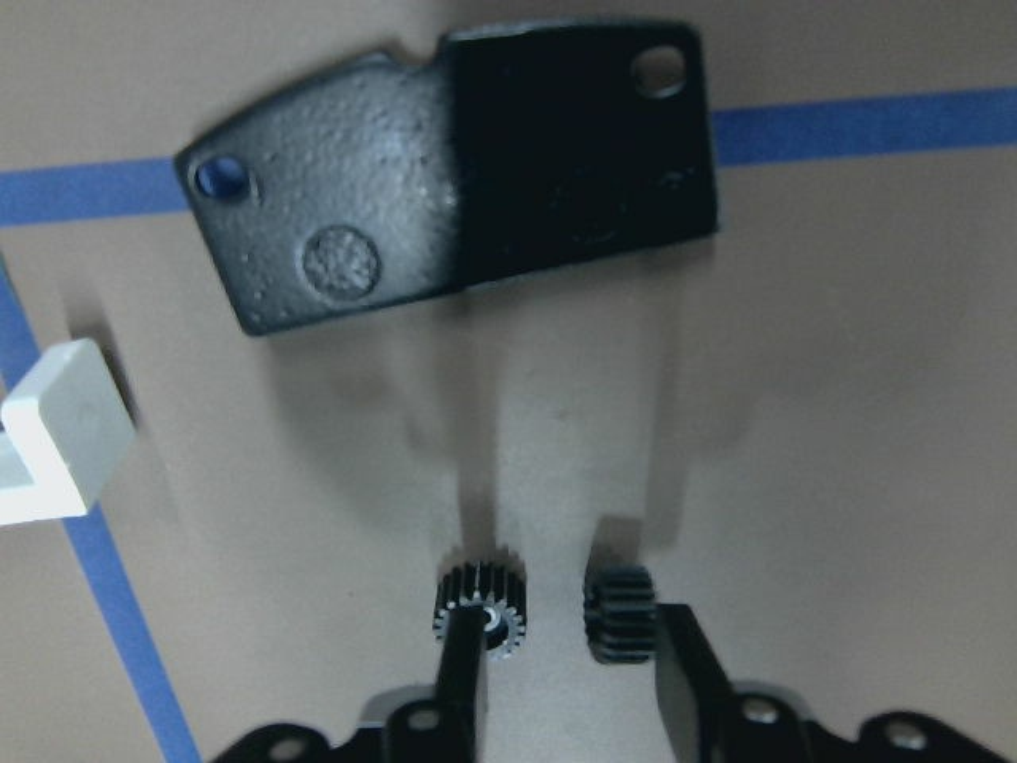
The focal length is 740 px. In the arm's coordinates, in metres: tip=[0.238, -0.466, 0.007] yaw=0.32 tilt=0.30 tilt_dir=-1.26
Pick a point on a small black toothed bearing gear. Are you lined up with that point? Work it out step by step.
Small black toothed bearing gear: pixel (620, 600)
Going straight down, the gripper lands at: (564, 588)
Offset right in the picture ≈ 0.011 m
Offset up in the picture ≈ 0.010 m
Picture right, in the arm's axes = (cos(yaw), sin(yaw)) = (cos(0.32), sin(0.32)) = (0.949, 0.315)
Picture up, in the arm's axes = (-sin(yaw), cos(yaw)) = (-0.315, 0.949)
Move = offset right · picture right + offset up · picture up = 0.011 · (0.949, 0.315) + 0.010 · (-0.315, 0.949) = (0.007, 0.013) m
Target = tip + move = (0.238, -0.466) + (0.007, 0.013) = (0.245, -0.453) m
Distance to move = √(0.007² + 0.013²) = 0.015 m
Lined up (within 0.02 m)? 0.015 < 0.02, so yes
